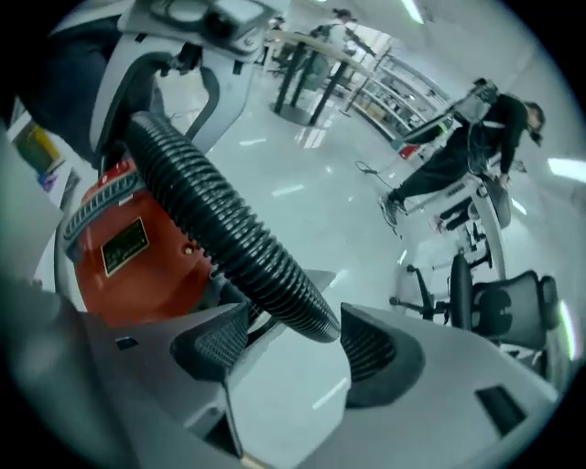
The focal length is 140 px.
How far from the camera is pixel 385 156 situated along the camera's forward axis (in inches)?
68.33

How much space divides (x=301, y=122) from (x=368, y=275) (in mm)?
1504

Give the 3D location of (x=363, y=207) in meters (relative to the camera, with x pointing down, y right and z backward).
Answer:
(-0.238, 0.532, -0.959)

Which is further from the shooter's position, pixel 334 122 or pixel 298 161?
pixel 334 122

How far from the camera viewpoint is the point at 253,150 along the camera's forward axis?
78.3 centimetres

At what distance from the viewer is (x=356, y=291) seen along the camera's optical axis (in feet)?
2.218

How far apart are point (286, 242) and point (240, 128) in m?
0.922

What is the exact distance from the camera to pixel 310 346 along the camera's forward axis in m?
0.501

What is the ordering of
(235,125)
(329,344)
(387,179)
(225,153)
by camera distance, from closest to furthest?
(329,344)
(225,153)
(235,125)
(387,179)

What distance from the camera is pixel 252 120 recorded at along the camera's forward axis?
0.920 metres

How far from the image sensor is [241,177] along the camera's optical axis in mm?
681

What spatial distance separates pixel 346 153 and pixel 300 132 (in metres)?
0.500

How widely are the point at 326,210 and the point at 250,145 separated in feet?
2.151

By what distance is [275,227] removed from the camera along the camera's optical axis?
643mm

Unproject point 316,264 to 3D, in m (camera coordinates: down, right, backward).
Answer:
(0.119, 0.117, -0.650)

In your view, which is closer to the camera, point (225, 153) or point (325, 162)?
point (225, 153)

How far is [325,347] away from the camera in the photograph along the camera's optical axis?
0.518 meters
